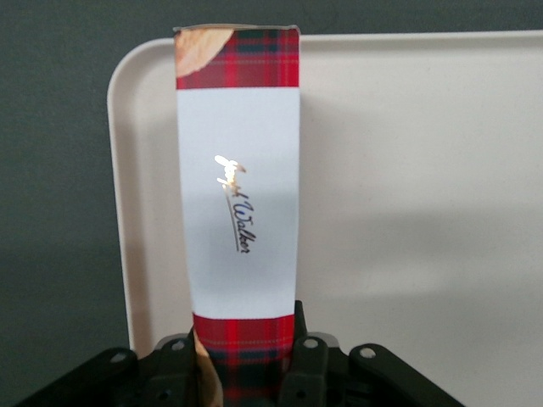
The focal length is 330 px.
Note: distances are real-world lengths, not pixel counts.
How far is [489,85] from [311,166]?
117 millimetres

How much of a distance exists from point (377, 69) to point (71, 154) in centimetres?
18.8

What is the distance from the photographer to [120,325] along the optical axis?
20.9cm

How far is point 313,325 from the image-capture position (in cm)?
21.2

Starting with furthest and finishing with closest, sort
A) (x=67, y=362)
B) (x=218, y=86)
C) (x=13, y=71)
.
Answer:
(x=67, y=362)
(x=13, y=71)
(x=218, y=86)

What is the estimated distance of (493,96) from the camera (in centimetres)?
19.7

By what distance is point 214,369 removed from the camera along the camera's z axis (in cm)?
10.8

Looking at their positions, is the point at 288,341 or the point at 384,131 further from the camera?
the point at 384,131

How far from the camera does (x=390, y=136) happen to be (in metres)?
0.198

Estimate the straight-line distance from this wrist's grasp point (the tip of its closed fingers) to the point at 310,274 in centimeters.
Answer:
5.7

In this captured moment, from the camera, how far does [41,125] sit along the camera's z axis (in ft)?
0.630

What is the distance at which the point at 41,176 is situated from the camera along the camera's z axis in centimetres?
19.6

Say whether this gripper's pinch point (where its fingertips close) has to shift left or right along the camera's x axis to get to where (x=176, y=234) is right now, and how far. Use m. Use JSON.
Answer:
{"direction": "left", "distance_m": 0.048}

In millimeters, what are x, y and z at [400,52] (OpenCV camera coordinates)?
(73, -91, 190)

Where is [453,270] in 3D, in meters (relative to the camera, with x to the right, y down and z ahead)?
(0.115, 0.041, 0.211)

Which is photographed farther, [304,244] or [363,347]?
[304,244]

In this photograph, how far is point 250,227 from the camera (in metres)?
0.102

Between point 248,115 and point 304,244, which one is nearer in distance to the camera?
point 248,115

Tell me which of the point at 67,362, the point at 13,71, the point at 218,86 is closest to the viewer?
the point at 218,86

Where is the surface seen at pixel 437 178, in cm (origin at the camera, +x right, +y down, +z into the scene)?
(10.1, -1.8, 20.2)

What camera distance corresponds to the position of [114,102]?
180 millimetres

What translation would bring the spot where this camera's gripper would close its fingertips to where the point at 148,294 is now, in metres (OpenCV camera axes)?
(-0.066, 0.002, 0.040)

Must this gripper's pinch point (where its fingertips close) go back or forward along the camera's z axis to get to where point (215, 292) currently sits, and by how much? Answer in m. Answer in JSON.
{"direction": "back", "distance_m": 0.058}

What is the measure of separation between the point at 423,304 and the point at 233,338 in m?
0.155

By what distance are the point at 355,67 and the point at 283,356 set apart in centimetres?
16.2

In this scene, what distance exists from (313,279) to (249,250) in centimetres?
11.4
